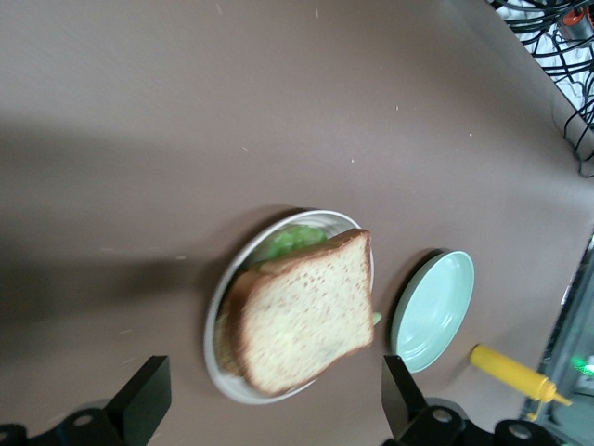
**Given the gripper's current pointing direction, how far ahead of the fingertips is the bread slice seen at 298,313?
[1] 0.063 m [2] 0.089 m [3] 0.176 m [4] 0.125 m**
4

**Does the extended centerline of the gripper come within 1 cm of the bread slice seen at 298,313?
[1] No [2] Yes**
1

